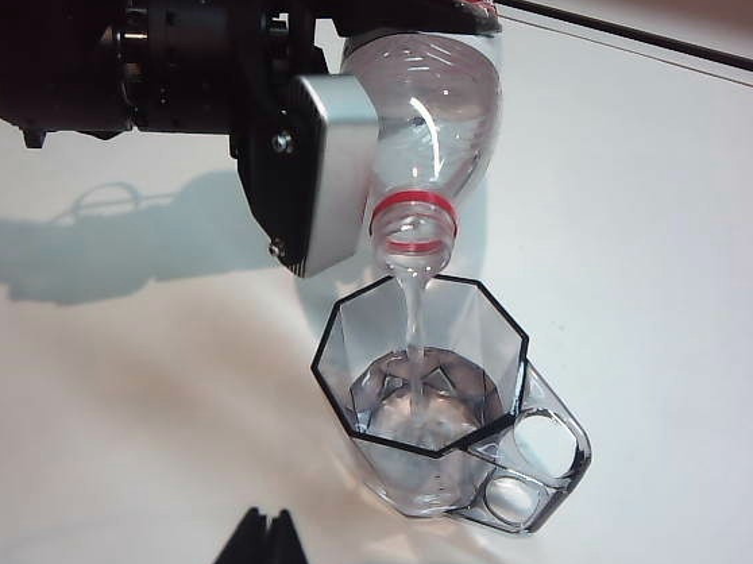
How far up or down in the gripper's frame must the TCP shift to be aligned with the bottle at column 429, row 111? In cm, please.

The up/down offset of the bottle at column 429, row 111 from the tool axis, in the tool frame, is 2.5 cm up.

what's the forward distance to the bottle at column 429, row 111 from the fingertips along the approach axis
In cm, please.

The forward offset of the bottle at column 429, row 111 from the gripper's fingertips along the approach axis is 15.4 cm.

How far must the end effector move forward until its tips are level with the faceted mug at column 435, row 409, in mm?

The approach depth from the fingertips to the faceted mug at column 435, row 409 is about 182 mm.

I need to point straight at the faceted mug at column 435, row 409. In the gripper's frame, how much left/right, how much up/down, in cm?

The sideways and vertical offset from the gripper's axis to the faceted mug at column 435, row 409 is 6.1 cm to the right and 13.5 cm down.

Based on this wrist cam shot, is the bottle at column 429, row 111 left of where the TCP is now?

Nope

